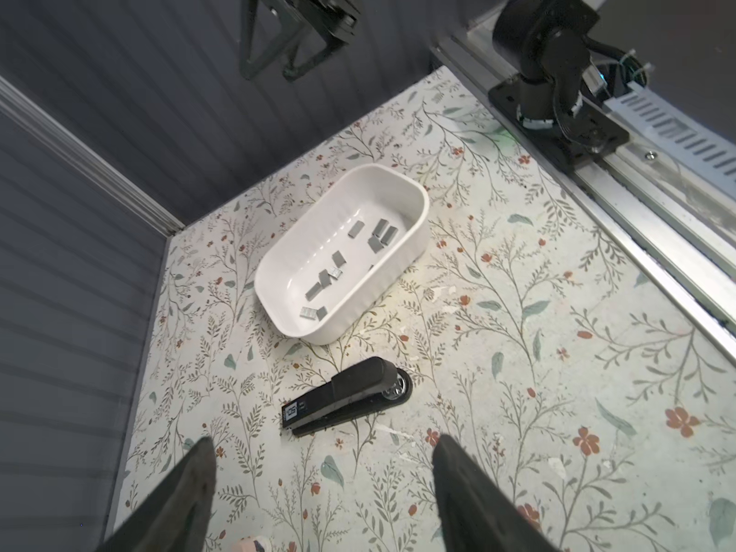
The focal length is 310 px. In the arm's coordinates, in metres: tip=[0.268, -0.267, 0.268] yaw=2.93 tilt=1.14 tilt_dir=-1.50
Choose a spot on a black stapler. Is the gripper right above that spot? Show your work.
Black stapler: at (373, 386)
Spot straight below the gripper: (468, 485)
Offset right in the image ≈ -0.057 m
Offset up in the image ≈ 0.076 m
Image right, in the arm's axes = (cos(yaw), sin(yaw)) = (cos(2.93), sin(2.93)) = (-0.978, 0.210)
Image up, in the arm's axes = (-sin(yaw), cos(yaw)) = (-0.210, -0.978)
Move = offset right × image right + offset up × image up = -0.057 × (-0.978, 0.210) + 0.076 × (-0.210, -0.978) = (0.040, -0.086) m
Target = tip + move = (0.268, -0.267) + (0.040, -0.086) = (0.308, -0.353) m
Distance to move = √(0.040² + (-0.086)²) = 0.095 m
Lined up (within 0.02 m)? 0.095 ≥ 0.02, so no
